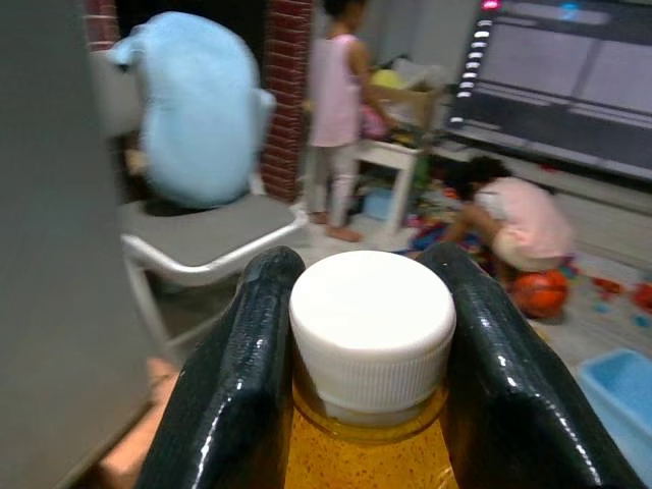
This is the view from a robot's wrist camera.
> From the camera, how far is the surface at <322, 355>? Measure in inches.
2.4 inches.
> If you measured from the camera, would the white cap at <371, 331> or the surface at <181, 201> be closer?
The white cap at <371, 331>.
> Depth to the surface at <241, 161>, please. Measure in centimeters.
101.7 centimeters.
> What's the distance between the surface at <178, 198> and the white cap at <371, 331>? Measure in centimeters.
96.3 centimeters.
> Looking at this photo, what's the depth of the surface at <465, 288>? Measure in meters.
0.069 meters.
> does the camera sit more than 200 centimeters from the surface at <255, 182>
Nope.
